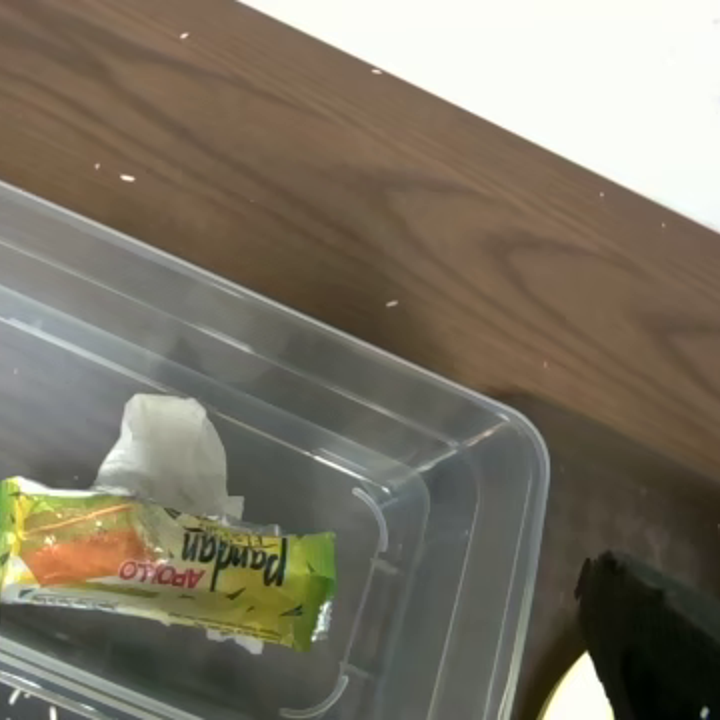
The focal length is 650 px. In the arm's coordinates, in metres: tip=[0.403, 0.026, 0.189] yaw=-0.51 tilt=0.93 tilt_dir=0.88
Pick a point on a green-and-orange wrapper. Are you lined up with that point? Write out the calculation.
Green-and-orange wrapper: at (89, 549)
Where the gripper would land if it went straight down: (165, 641)
Error right in the picture ≈ -0.034 m
Error up in the picture ≈ 0.030 m
Picture right, in the arm's axes = (cos(yaw), sin(yaw)) = (cos(-0.51), sin(-0.51)) = (0.873, -0.488)
Picture up, in the arm's axes = (-sin(yaw), cos(yaw)) = (0.488, 0.873)
Move = error right × picture right + error up × picture up = -0.034 × (0.873, -0.488) + 0.030 × (0.488, 0.873) = (-0.015, 0.043) m
Goal = tip + move = (0.403, 0.026) + (-0.015, 0.043) = (0.388, 0.069) m
Length of the move = √((-0.015)² + 0.043²) = 0.046 m
Lined up (within 0.02 m)? 0.046 ≥ 0.02, so no
